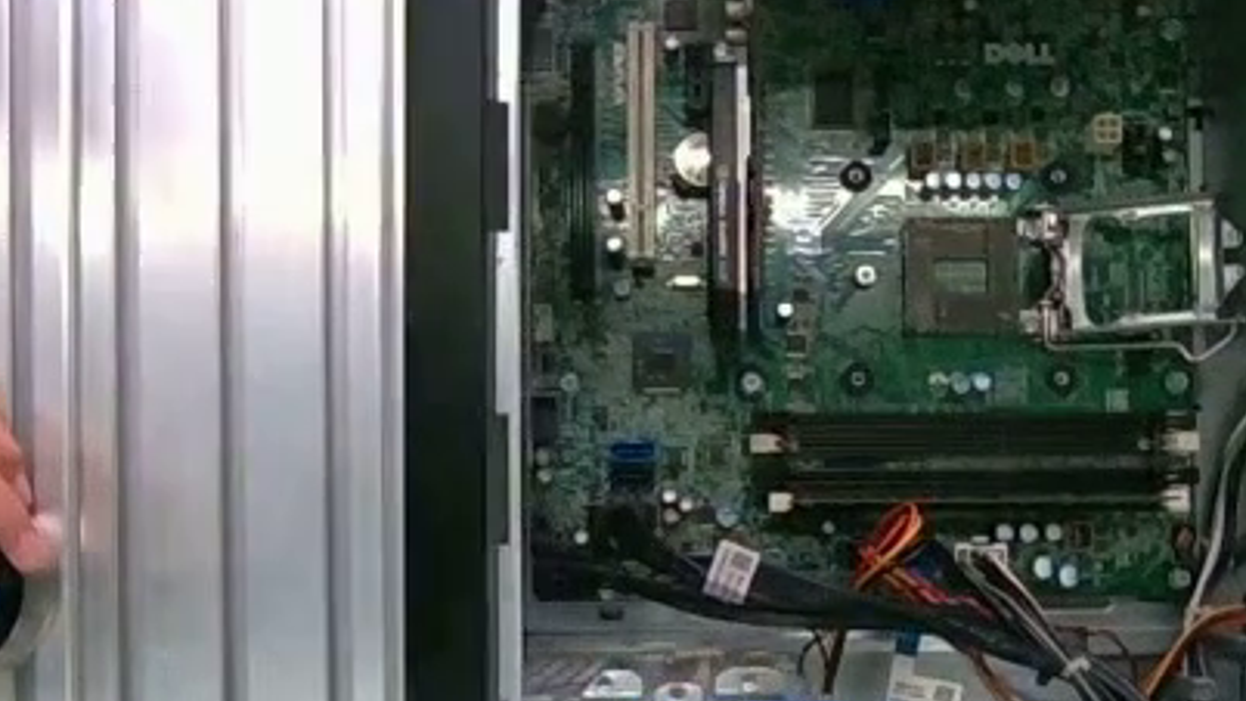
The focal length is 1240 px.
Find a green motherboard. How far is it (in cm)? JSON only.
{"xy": [884, 370], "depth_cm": 45.3}
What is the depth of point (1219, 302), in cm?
42.9
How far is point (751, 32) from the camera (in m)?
0.39
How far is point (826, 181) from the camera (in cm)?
45.4
